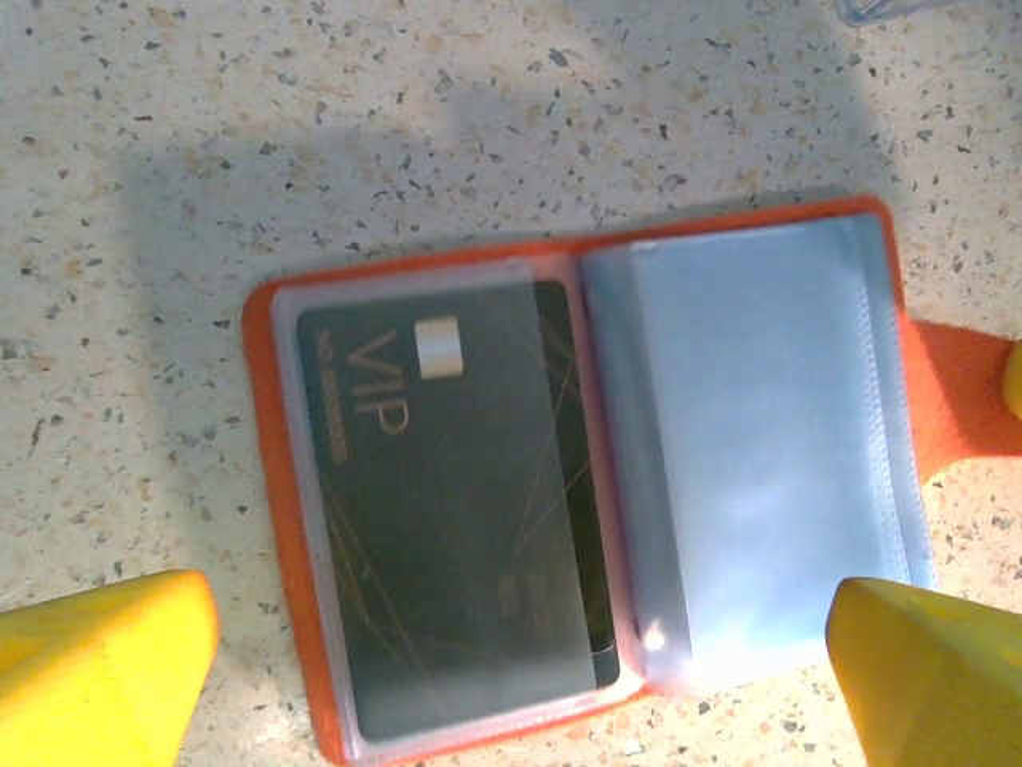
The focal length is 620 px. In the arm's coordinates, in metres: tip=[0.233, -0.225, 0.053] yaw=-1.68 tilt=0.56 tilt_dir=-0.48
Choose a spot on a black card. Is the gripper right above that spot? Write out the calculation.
Black card: pixel (455, 512)
Going straight down, the gripper lands at: (485, 561)
Error right in the image ≈ -0.006 m
Error up in the image ≈ 0.010 m
Image right, in the arm's axes = (cos(yaw), sin(yaw)) = (cos(-1.68), sin(-1.68)) = (-0.109, -0.994)
Image up, in the arm's axes = (-sin(yaw), cos(yaw)) = (0.994, -0.109)
Move = error right · image right + error up · image up = -0.006 · (-0.109, -0.994) + 0.010 · (0.994, -0.109) = (0.011, 0.005) m
New position = tip + move = (0.233, -0.225) + (0.011, 0.005) = (0.244, -0.220) m
Length of the move = √(0.011² + 0.005²) = 0.012 m
Lined up (within 0.02 m)? 0.012 < 0.02, so yes
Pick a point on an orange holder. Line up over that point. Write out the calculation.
Orange holder: pixel (752, 432)
Going straight down, the gripper lands at: (485, 561)
Error right in the image ≈ 0.059 m
Error up in the image ≈ 0.026 m
Image right, in the arm's axes = (cos(yaw), sin(yaw)) = (cos(-1.68), sin(-1.68)) = (-0.109, -0.994)
Image up, in the arm's axes = (-sin(yaw), cos(yaw)) = (0.994, -0.109)
Move = error right · image right + error up · image up = 0.059 · (-0.109, -0.994) + 0.026 · (0.994, -0.109) = (0.019, -0.061) m
New position = tip + move = (0.233, -0.225) + (0.019, -0.061) = (0.252, -0.286) m
Length of the move = √(0.019² + (-0.061)²) = 0.064 m
Lined up before moving (within 0.02 m)? 0.064 ≥ 0.02, so no
